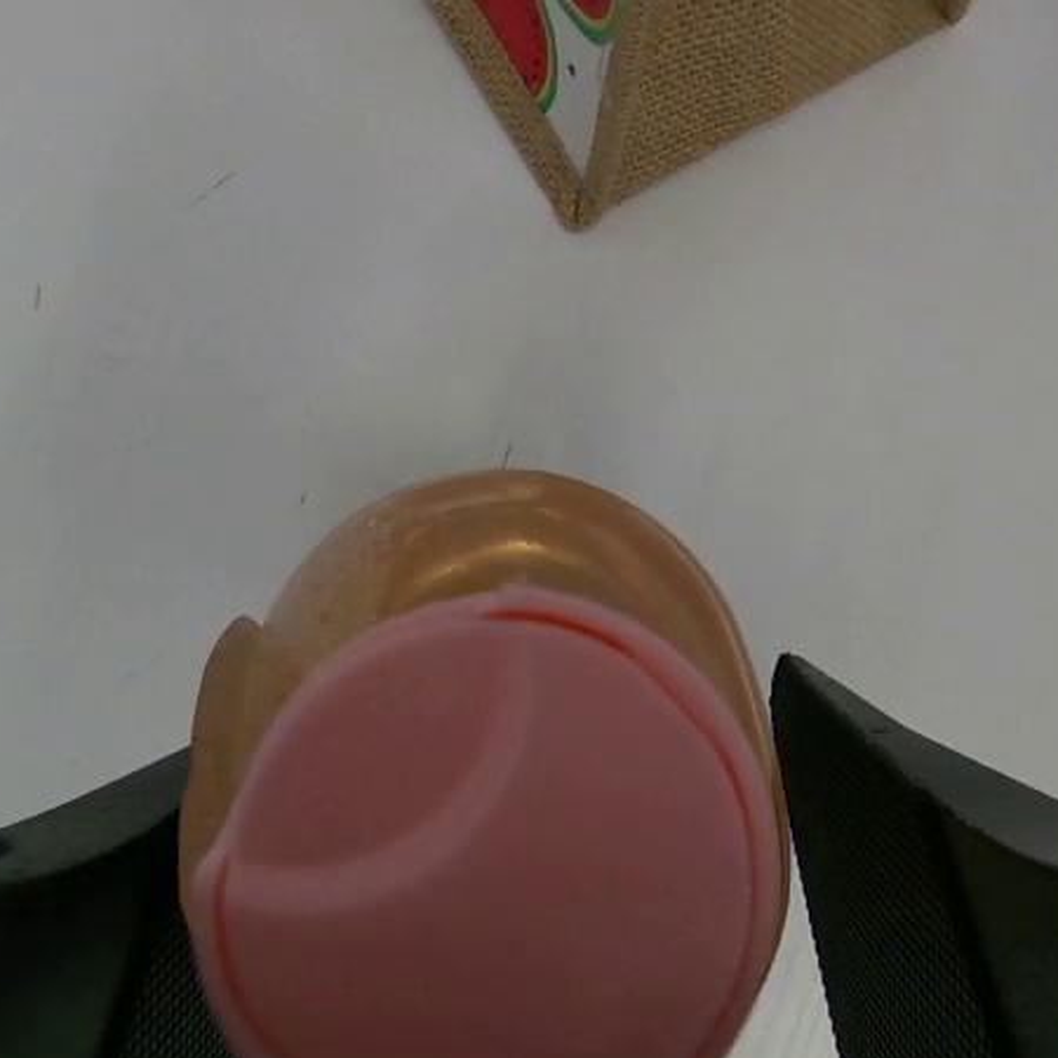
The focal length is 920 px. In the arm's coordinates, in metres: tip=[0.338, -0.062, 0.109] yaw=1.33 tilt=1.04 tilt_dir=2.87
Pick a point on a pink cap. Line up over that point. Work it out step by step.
Pink cap: at (497, 824)
Where the gripper would land: (560, 680)
Gap right in the image ≈ -0.008 m
Gap up in the image ≈ -0.015 m
Image right, in the arm's axes = (cos(yaw), sin(yaw)) = (cos(1.33), sin(1.33)) = (0.238, 0.971)
Image up, in the arm's axes = (-sin(yaw), cos(yaw)) = (-0.971, 0.238)
Move = gap right × image right + gap up × image up = -0.008 × (0.238, 0.971) + (-0.015) × (-0.971, 0.238) = (0.013, -0.011) m
New position = tip + move = (0.338, -0.062) + (0.013, -0.011) = (0.351, -0.073) m
Length of the move = √(0.013² + (-0.011)²) = 0.017 m
Lined up already (within 0.02 m)? 0.017 < 0.02, so yes
